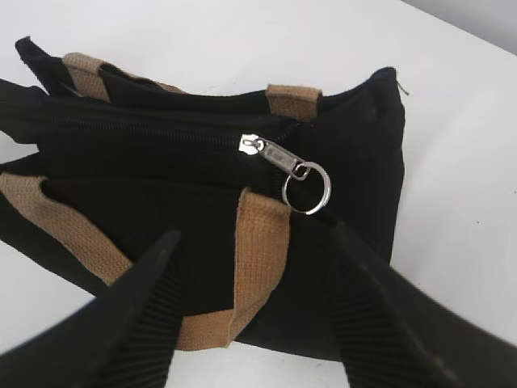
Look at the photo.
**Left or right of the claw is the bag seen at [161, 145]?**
left

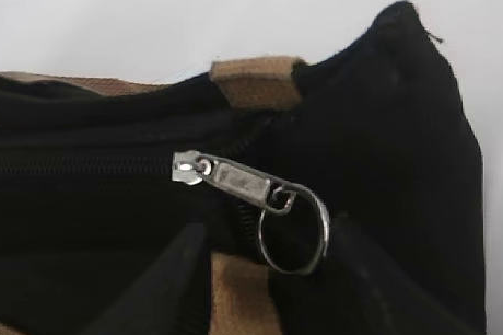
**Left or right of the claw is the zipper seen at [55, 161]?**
left

